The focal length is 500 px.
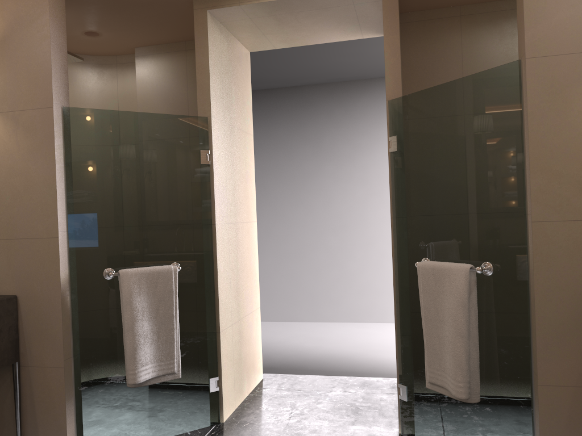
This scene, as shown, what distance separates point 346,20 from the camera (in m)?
3.18

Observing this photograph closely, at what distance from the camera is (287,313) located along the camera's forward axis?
5.70 metres

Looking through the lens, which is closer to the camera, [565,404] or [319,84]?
[565,404]

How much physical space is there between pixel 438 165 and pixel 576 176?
381 cm

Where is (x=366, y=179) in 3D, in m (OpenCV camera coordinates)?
(0.82, -0.42, 5.47)

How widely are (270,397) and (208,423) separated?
2518 millimetres

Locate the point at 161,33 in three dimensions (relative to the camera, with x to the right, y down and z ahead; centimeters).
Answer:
(-90, -128, 349)

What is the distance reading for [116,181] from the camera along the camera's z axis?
602cm

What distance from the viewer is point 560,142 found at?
1942 mm

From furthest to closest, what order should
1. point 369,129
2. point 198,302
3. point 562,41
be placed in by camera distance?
point 198,302
point 369,129
point 562,41

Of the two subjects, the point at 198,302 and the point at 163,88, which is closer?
the point at 163,88

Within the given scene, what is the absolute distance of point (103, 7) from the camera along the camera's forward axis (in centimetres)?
304

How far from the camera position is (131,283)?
102 inches

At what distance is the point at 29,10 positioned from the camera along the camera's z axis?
98.0 inches

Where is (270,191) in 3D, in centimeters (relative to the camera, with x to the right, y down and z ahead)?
(-24, -30, 573)

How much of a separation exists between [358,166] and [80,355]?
361cm

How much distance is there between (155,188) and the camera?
20.1 feet

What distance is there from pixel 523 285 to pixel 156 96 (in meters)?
3.77

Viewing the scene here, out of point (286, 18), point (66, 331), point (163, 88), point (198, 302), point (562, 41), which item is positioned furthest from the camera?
point (198, 302)

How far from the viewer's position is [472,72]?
3.20 m

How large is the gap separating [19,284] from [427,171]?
14.6 ft

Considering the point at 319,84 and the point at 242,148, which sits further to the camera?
the point at 319,84

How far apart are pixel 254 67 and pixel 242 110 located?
154 centimetres
